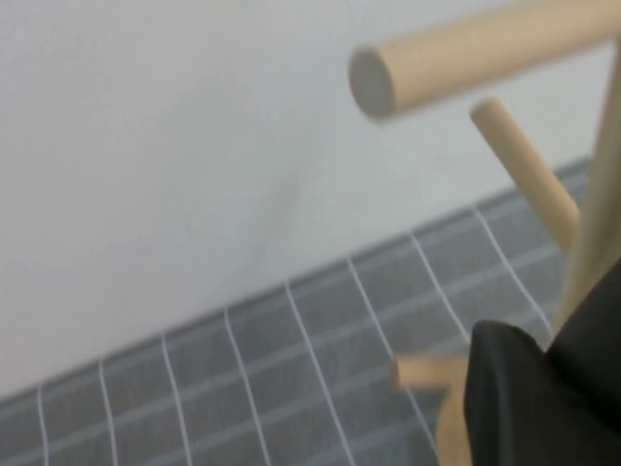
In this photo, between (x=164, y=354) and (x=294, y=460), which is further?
(x=164, y=354)

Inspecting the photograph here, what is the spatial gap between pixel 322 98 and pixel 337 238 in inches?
4.85

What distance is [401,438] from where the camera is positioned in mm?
379

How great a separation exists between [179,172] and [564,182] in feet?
0.910

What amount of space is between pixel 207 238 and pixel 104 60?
142 mm

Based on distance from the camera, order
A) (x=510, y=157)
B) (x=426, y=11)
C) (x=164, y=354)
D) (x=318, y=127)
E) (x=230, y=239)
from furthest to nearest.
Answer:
1. (x=164, y=354)
2. (x=230, y=239)
3. (x=318, y=127)
4. (x=426, y=11)
5. (x=510, y=157)

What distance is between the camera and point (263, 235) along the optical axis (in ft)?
1.390

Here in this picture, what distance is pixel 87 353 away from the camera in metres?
0.458

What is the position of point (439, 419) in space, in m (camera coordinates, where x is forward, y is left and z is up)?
(0.362, -0.073, -0.107)

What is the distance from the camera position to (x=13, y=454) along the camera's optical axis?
0.434m

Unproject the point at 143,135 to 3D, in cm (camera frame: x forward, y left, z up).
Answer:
(33.8, 9.0, 5.3)

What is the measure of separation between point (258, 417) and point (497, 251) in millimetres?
199

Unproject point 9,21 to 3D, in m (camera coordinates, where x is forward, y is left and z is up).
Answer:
(0.276, 0.132, 0.093)

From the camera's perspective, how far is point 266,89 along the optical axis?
34.1 centimetres

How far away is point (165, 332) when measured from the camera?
0.465m

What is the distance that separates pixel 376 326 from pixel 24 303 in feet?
0.760

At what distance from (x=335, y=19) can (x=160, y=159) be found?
0.401ft

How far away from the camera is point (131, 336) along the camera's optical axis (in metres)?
0.459

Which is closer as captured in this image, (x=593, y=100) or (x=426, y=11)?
(x=426, y=11)

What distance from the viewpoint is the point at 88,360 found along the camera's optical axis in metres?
0.464

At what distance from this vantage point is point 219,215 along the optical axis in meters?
0.398

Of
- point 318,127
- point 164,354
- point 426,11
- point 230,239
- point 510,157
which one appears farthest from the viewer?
point 164,354

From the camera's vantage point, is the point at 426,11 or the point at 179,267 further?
the point at 179,267
